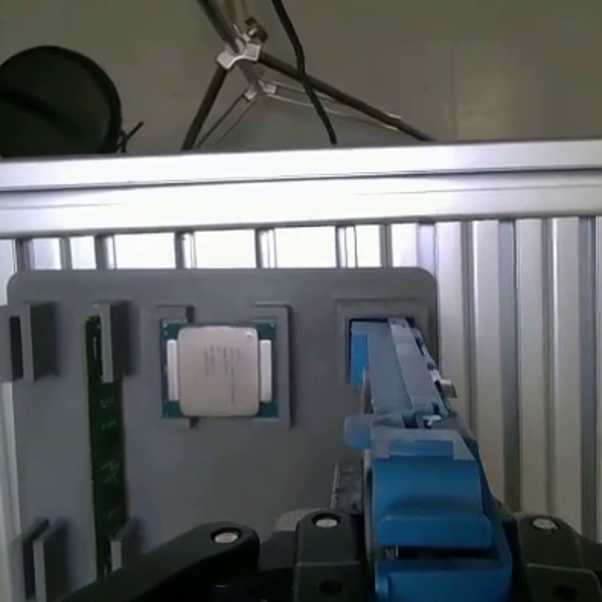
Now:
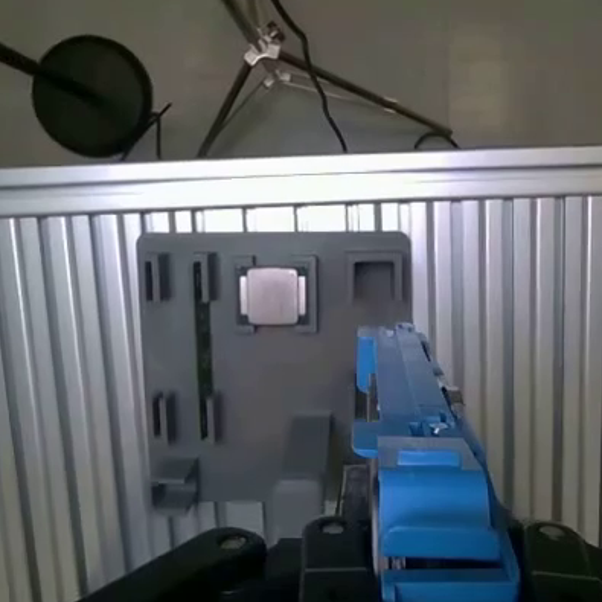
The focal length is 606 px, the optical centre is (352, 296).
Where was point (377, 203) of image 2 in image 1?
[384, 224]
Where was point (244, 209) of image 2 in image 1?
[179, 233]
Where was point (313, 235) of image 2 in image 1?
[285, 273]
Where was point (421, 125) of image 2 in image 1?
hidden
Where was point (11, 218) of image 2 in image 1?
out of view
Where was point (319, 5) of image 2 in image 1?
[311, 14]
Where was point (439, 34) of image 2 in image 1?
[447, 46]
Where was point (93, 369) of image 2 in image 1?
out of view
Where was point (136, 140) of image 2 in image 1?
hidden
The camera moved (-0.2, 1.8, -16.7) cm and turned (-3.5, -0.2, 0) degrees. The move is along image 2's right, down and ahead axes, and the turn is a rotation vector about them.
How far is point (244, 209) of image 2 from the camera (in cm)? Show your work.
Match in image 1: (179, 233)
Lens distortion: small
Corrected for the turn = (179, 233) rotated by (3.5, 0.2, 0) degrees = (180, 195)
Parallax in x = 180 - 244 = -64 px
Pixels from centre = 180 - 352 = -172 px
Depth = (focal length * move right - pixels from centre * move ahead) / parallax = (606 * (-0.2) - (-172) * (-16.7)) / (-64) = (-121.2 - 2872.4) / (-64) = -2993.6 / (-64) = 46.8 cm
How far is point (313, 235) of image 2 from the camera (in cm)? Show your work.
Match in image 1: (285, 273)
Lens distortion: small
Corrected for the turn = (285, 273) rotated by (3.5, 0.2, 0) degrees = (287, 236)
Parallax in x = 287 - 313 = -26 px
Pixels from centre = 287 - 352 = -65 px
Depth = (focal length * move right - pixels from centre * move ahead) / parallax = (606 * (-0.2) - (-65) * (-16.7)) / (-26) = (-121.2 - 1085.5) / (-26) = -1206.7 / (-26) = 46.4 cm
